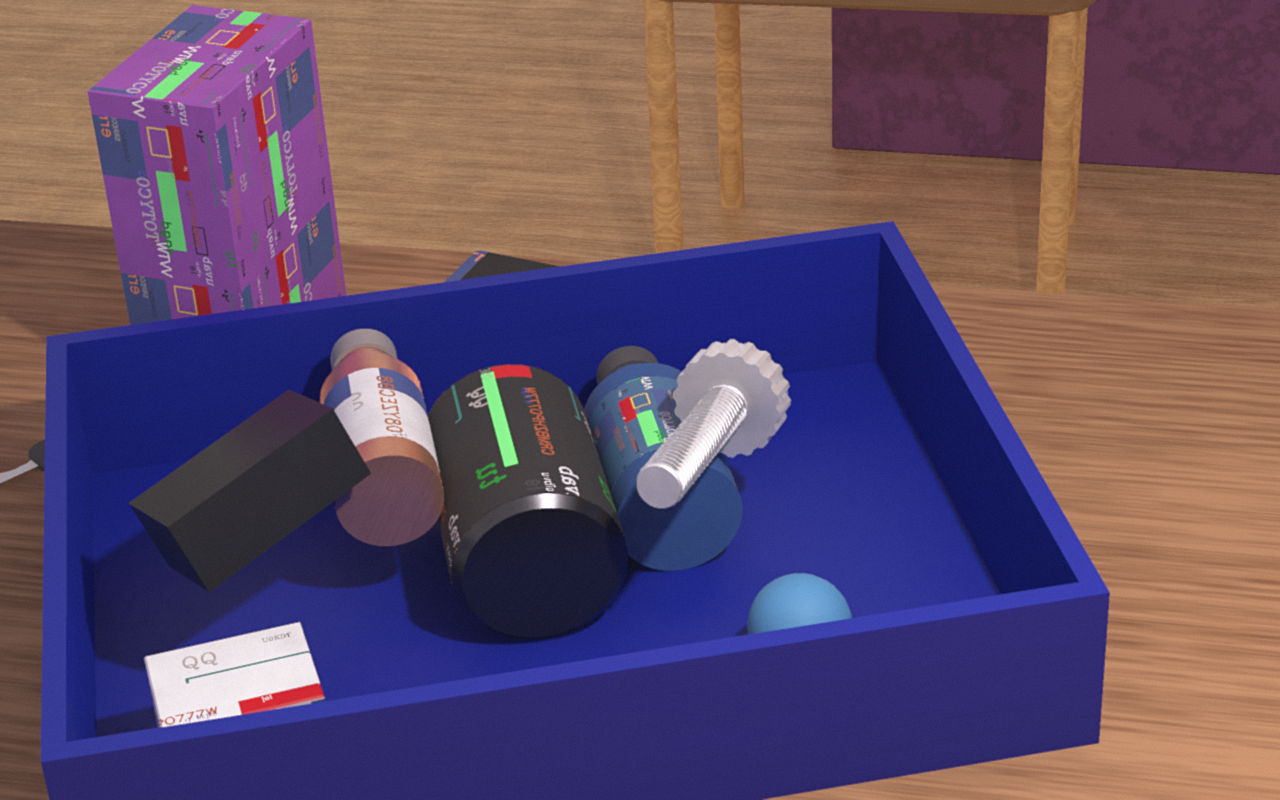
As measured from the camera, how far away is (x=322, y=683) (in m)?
1.038

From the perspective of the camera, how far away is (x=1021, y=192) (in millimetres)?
2899

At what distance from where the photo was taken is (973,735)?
38.34 inches

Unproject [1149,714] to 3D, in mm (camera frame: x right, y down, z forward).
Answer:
(204, 126, 1002)

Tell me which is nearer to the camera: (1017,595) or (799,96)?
(1017,595)

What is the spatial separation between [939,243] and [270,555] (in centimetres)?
178.3

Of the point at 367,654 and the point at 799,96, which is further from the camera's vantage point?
the point at 799,96

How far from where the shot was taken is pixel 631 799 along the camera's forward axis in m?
0.958

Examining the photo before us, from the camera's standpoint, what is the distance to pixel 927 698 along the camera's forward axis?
959 mm

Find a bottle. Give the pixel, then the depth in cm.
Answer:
[629, 441], 108.6 cm

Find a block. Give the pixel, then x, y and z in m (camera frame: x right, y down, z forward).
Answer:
(250,489), at (-0.155, 0.036, 0.996)

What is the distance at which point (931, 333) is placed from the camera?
1.120m

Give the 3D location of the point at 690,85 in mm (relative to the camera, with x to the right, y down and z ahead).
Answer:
(64, -399, 3174)

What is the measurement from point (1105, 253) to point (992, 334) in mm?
1567

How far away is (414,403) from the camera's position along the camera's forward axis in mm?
1082

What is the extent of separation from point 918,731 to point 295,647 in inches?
9.67

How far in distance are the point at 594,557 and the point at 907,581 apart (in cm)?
14.2

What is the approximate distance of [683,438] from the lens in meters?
1.012

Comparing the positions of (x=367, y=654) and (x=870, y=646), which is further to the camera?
(x=367, y=654)
